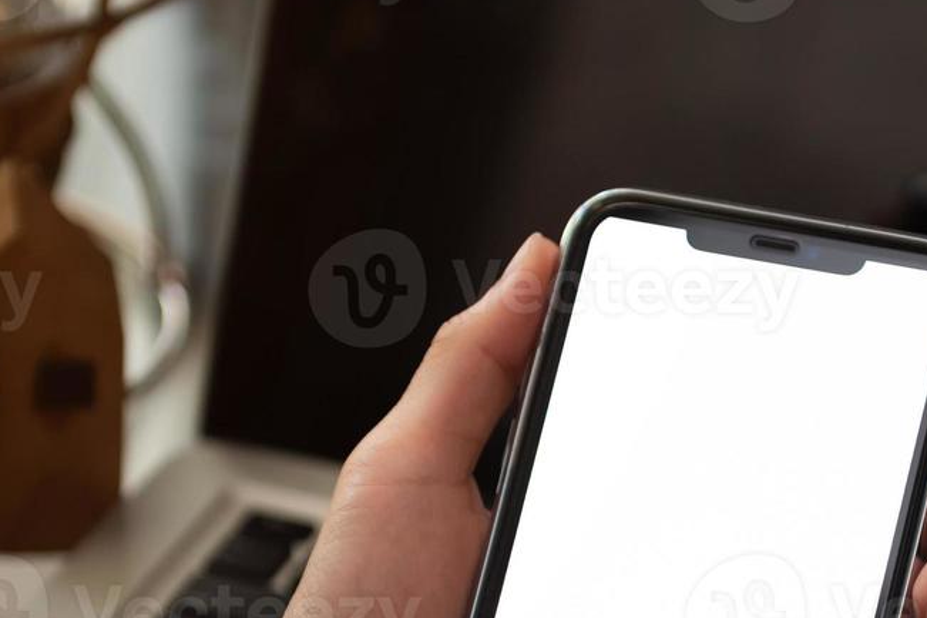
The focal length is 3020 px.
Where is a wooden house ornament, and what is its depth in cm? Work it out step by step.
Pixel: (14, 370)
Edge pixels: (9, 160), (19, 551)
Span in the image = √((19 - 9)² + (551 - 160)²) = 391 px
Actual span ≈ 8.5 cm
Depth = focal length × actual span / span in the image = 3020 × 8.5 / 391 = 65.7 cm
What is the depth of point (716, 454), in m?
0.562
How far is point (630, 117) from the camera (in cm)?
66.7
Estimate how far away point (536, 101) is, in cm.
66.9
